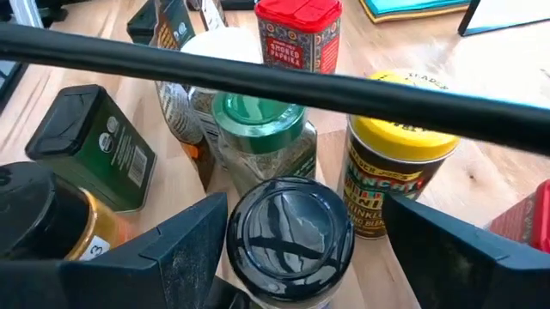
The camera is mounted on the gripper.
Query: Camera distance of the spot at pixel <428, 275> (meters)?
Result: 0.078 m
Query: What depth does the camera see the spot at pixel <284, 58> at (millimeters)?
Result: 250 mm
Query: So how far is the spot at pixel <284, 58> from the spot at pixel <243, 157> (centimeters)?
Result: 14.8 cm
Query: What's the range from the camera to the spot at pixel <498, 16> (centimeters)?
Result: 33.0 cm
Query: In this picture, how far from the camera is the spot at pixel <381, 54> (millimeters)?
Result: 308 mm
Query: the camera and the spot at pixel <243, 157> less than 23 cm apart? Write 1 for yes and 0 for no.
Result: 1
